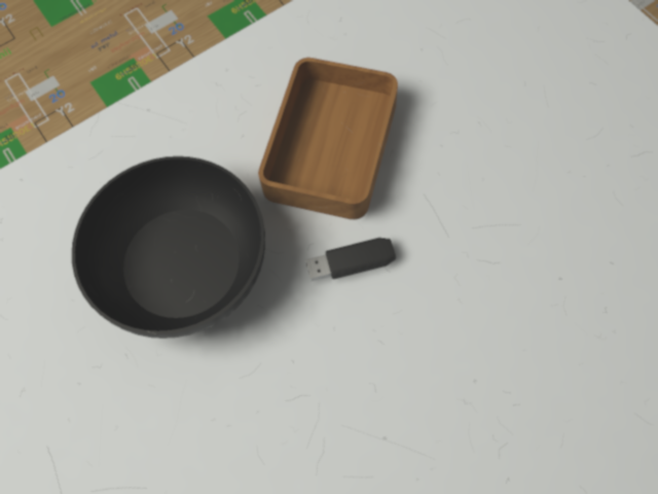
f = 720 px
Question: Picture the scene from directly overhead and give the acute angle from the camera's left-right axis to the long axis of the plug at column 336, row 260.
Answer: 14 deg

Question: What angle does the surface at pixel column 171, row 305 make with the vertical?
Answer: 90 deg

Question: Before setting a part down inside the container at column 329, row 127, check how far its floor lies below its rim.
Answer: 0.019 m

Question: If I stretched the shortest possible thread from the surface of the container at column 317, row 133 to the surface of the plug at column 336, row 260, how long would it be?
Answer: 0.017 m

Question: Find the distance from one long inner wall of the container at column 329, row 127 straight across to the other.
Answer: 0.059 m

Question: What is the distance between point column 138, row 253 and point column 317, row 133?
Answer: 0.130 m

